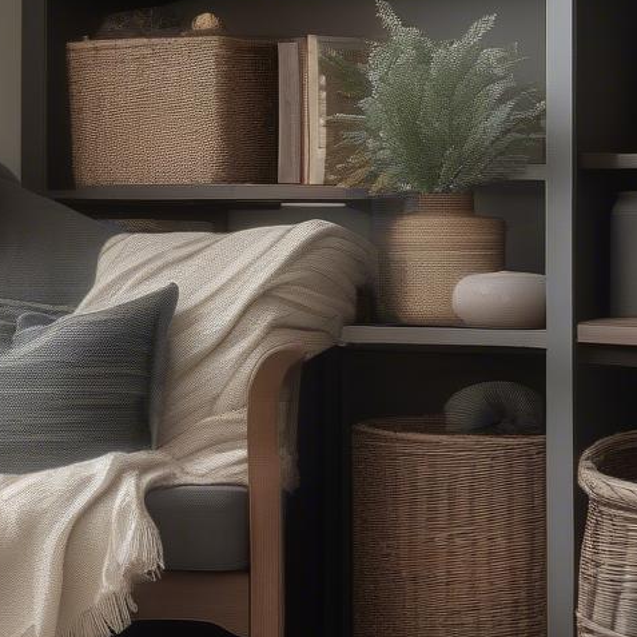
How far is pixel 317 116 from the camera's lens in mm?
3249

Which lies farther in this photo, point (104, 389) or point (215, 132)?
point (215, 132)

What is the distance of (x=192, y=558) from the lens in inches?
102

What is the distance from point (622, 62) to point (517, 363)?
2.26 feet

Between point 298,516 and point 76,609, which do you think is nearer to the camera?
point 76,609

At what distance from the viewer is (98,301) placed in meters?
3.03

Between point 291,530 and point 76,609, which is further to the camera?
point 291,530

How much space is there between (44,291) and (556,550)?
103 centimetres

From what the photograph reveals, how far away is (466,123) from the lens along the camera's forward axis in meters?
2.84

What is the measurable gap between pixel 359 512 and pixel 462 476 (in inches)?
8.8

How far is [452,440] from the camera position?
2.84 metres

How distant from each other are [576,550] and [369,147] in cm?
75

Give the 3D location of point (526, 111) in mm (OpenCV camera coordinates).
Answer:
(360, -358, 2986)

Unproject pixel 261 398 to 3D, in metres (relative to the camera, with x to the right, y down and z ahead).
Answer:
(-0.08, 0.12, 2.58)

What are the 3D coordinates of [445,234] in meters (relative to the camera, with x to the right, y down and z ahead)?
(0.21, -0.14, 2.92)

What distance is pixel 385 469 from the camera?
9.56ft

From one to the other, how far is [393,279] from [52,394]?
2.02ft

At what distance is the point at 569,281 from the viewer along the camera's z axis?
108 inches

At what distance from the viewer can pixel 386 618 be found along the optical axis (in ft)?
9.57

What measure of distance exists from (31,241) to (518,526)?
3.40ft

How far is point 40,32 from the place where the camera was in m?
3.59
